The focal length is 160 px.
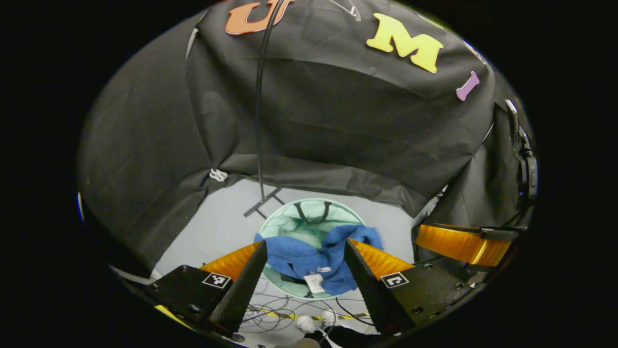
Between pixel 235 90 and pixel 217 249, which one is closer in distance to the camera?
pixel 235 90

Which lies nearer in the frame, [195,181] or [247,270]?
[247,270]

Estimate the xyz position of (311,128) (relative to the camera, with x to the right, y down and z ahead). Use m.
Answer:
(0.014, -0.264, 0.688)

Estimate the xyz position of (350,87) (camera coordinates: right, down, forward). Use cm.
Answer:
(16.6, -40.1, 49.3)

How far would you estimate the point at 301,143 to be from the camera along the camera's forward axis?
2.538ft

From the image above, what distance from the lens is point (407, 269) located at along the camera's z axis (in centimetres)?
7.2

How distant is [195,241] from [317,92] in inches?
42.86

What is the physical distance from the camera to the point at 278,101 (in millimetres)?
591

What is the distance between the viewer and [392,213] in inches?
37.59

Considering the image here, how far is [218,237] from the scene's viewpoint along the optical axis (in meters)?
0.72

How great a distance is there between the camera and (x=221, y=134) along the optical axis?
754 millimetres

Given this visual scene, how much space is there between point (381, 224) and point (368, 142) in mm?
603

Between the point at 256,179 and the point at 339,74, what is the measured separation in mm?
862

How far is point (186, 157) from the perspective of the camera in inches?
26.42

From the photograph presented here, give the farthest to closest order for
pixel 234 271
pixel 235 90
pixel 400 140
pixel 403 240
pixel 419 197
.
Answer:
1. pixel 419 197
2. pixel 403 240
3. pixel 400 140
4. pixel 235 90
5. pixel 234 271

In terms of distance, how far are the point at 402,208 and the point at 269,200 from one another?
967 millimetres

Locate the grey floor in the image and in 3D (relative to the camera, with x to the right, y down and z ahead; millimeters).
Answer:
(222, 227), at (-506, 329, 767)

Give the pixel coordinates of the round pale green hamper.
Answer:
(280, 224)

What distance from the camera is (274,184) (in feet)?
3.36
